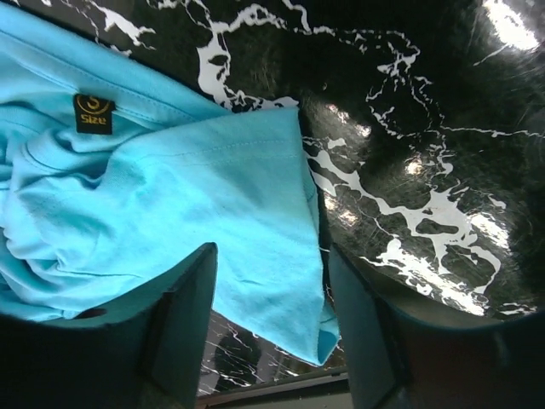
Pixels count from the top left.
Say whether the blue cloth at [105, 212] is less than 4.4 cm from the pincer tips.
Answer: no
